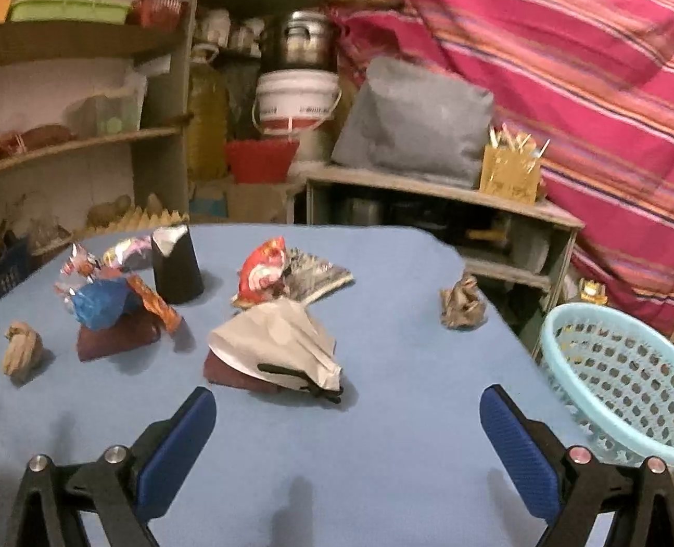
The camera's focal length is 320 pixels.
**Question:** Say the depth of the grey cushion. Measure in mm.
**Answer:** 783

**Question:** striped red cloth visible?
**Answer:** Yes

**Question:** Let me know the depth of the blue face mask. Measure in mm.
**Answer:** Not in this picture

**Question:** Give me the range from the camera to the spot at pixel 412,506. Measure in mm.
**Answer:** 134

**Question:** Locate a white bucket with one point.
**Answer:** 296,101

